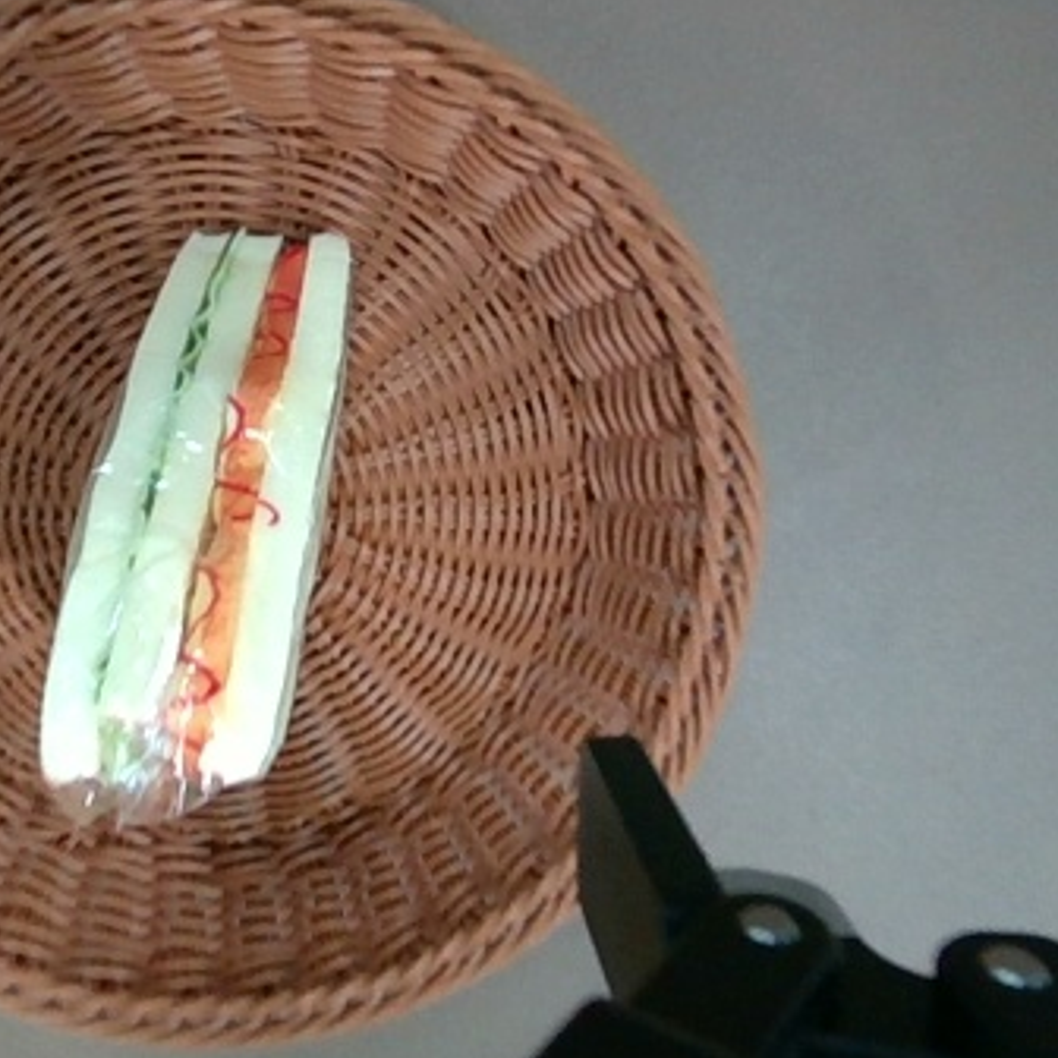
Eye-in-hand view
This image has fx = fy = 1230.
Question: Judging from the image, how far is the basket at (577, 376) from the wrapped sandwich at (206, 527)? Roughly is fine.
Answer: Around 0.13 m, point to point.

Question: open gripper how much for the wrapped sandwich? Roughly is fine.
Answer: About 0.06 m across.

Question: Which of the basket or the wrapped sandwich is the shorter distance from the camera?
Answer: the wrapped sandwich

